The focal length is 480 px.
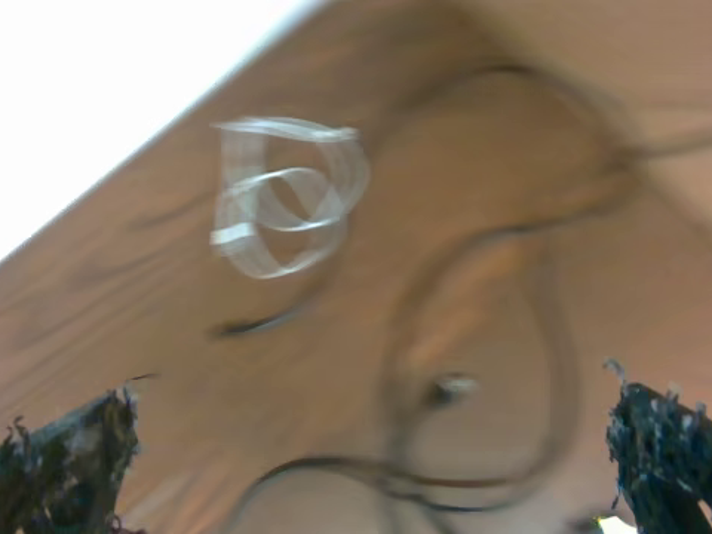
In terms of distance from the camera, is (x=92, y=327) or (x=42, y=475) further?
(x=92, y=327)

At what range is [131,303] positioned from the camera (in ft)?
1.555

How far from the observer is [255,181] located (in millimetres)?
471

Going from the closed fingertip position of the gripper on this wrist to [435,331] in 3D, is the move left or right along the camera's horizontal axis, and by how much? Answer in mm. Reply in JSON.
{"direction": "right", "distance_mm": 66}

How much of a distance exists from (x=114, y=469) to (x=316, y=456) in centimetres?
33.8

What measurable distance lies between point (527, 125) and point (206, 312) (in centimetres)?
33.8

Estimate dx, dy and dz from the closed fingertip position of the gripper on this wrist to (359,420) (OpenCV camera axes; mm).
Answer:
(3, 94, 309)

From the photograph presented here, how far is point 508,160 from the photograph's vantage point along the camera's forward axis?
1.382 feet

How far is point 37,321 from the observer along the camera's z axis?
493mm

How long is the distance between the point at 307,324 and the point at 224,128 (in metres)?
0.222

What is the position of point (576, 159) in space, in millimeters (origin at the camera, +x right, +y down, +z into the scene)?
(188, -92, 409)

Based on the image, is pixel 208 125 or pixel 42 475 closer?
pixel 42 475

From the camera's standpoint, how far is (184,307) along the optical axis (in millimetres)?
460

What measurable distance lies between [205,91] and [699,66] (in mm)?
460

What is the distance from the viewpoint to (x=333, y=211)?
17.59 inches

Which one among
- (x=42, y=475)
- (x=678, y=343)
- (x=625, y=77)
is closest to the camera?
(x=42, y=475)

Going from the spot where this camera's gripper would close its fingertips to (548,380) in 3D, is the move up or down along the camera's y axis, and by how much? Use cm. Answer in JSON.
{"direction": "down", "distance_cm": 5.5}

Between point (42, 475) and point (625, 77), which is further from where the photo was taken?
point (625, 77)

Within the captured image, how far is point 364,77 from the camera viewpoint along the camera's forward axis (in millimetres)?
469

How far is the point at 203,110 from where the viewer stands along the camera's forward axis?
1.647ft

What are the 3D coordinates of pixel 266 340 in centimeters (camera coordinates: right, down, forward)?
(-8.1, 6.6, 43.6)

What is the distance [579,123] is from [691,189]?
10.3cm

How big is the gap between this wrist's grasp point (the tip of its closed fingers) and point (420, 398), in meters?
0.315

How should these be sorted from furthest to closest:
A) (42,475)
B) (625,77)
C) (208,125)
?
(208,125) → (625,77) → (42,475)

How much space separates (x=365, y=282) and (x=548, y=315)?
6.06 inches

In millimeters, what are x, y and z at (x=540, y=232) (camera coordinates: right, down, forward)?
(155, -29, 403)

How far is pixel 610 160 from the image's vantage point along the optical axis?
40.2cm
